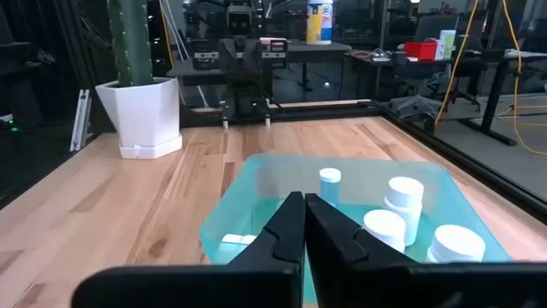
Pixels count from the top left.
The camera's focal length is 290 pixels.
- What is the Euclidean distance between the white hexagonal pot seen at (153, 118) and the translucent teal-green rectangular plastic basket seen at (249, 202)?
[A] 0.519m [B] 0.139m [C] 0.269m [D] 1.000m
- C
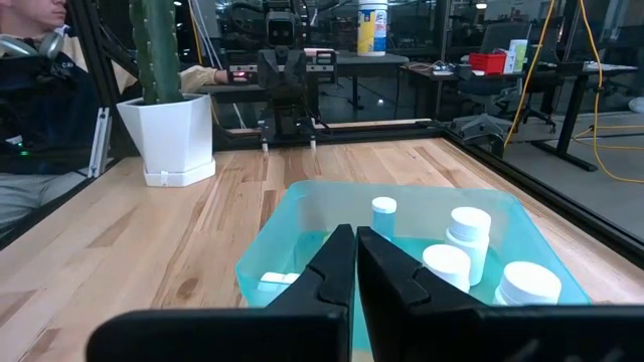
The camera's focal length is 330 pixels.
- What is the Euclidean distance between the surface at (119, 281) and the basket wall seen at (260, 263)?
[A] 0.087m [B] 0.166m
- B
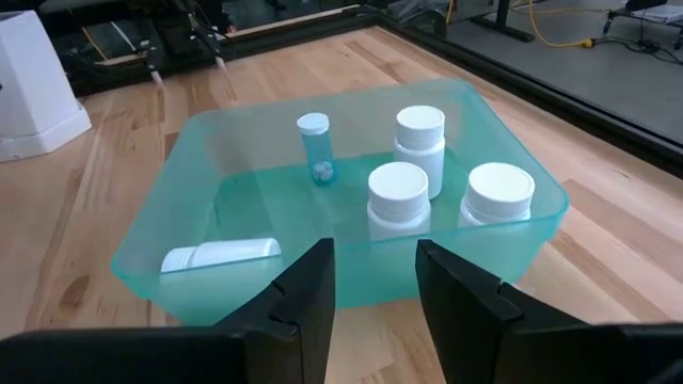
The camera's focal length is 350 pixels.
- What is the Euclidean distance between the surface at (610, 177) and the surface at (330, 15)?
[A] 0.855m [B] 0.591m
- B
